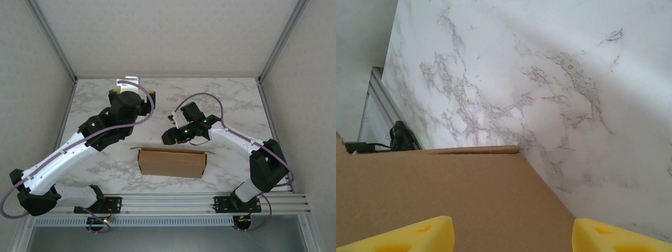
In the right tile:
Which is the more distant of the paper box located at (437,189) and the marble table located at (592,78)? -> marble table
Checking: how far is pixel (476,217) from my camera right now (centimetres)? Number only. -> 15.7
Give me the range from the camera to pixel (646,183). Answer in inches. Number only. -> 6.9
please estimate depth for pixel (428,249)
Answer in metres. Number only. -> 0.068
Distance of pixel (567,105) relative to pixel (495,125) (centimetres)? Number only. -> 10.1
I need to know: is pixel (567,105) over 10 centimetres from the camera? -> Yes
